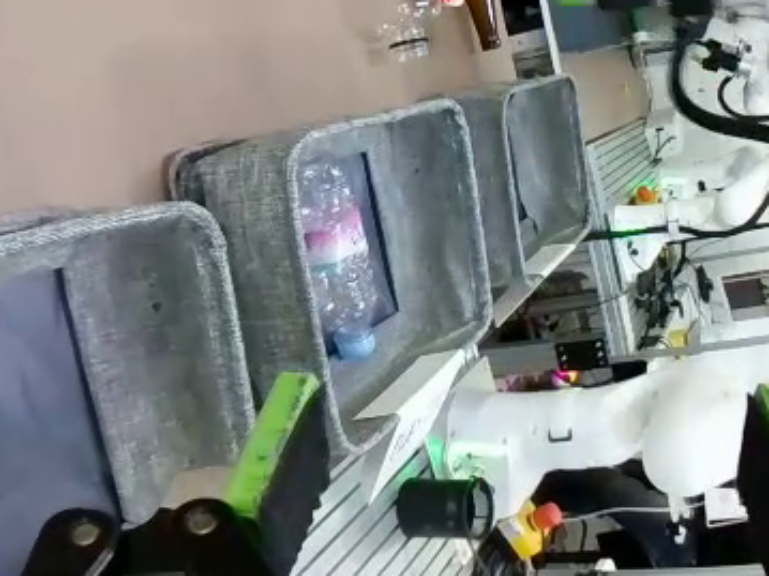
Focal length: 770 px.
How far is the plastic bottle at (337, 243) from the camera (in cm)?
66.6
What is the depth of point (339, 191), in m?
0.672
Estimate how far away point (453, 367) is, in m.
0.660
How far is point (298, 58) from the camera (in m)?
0.662
